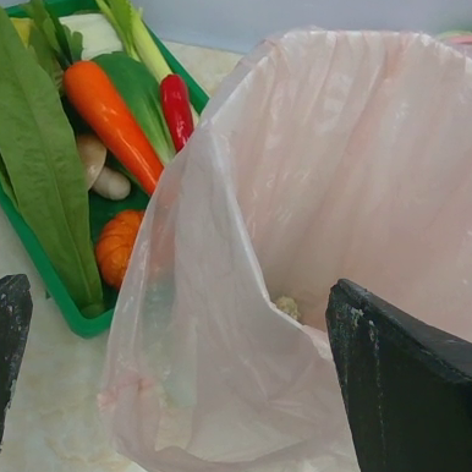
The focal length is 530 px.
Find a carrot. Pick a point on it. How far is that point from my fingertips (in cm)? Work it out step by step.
Where the fingertips would meet: at (173, 292), depth ≈ 14.9 cm
Carrot: at (91, 92), depth ≈ 48.1 cm
Forward = object depth - fingertip depth = 48.1 - 14.9 = 33.2 cm
Right of the fingertips ≈ -7.5 cm
Down from the fingertips ≈ -13.9 cm
Distance = √(forward² + right² + down²) = √(33.2² + (-7.5)² + (-13.9)²) = 36.8 cm
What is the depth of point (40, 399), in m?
0.43
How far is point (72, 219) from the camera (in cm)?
44.3
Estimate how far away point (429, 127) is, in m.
0.32
